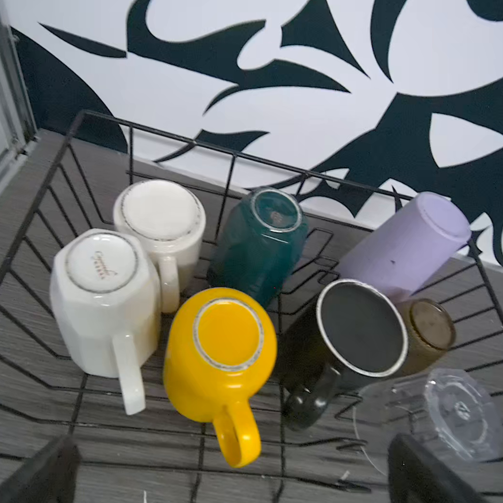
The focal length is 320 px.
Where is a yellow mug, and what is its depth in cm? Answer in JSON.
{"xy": [216, 356], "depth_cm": 21.3}
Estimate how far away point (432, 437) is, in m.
0.24
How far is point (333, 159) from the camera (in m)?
0.47
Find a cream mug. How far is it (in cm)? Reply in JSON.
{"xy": [160, 221], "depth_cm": 27.5}
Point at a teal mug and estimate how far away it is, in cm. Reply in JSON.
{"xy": [260, 246], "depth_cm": 26.9}
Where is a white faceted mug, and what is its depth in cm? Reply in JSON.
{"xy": [100, 306], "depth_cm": 19.4}
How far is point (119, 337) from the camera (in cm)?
21.0
